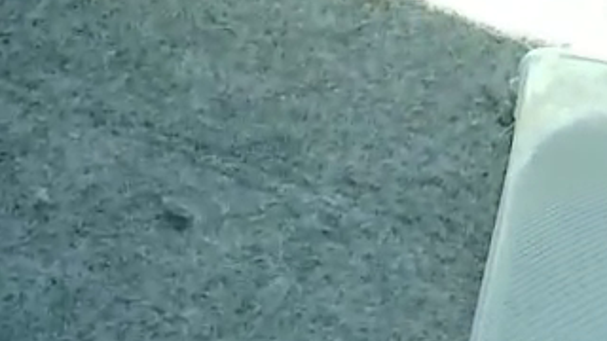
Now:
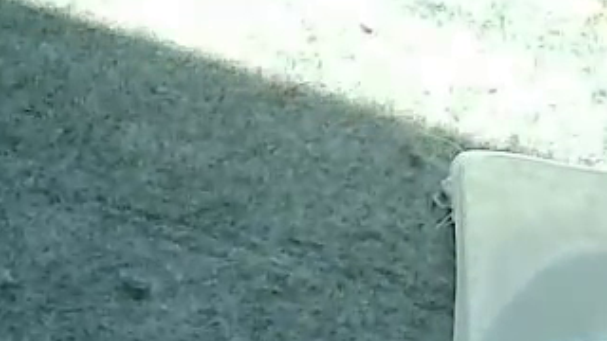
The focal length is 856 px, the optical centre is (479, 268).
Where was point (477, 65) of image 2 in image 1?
[551, 18]
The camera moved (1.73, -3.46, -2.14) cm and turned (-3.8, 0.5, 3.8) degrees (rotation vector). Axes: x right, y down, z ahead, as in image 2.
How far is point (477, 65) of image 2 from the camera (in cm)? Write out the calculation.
In image 1: (551, 18)
Lens distortion: small
With the camera's turn undone = (551, 18) rotated by (3.8, -0.5, -3.8) degrees = (526, -49)
Shift in y = -49 − 65 = -114 px
Pixels from centre = -49 − 268 = -317 px
Depth = (focal length × move down − pixels from centre × move ahead) / shift = (856 × (-3.46) − (-317) × (-2.14)) / (-114) = (-2961.76 − 678.38) / (-114) = -3640.14 / (-114) = 31.9 cm
